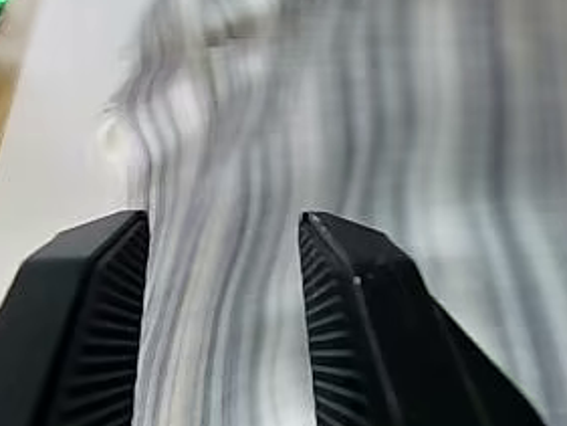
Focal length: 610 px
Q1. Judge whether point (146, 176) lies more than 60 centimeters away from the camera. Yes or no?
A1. No

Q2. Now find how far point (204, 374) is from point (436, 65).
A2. Around 11.1 centimeters

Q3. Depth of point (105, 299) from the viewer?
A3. Around 7.2 centimeters

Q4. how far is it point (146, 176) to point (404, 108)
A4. Around 14.4 centimeters

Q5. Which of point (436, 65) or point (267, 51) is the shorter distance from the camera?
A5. Point (436, 65)

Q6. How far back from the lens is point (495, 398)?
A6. Around 6.1 centimeters

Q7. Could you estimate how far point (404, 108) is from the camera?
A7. Around 16.5 centimeters

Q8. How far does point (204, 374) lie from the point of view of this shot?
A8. Around 18.6 centimeters

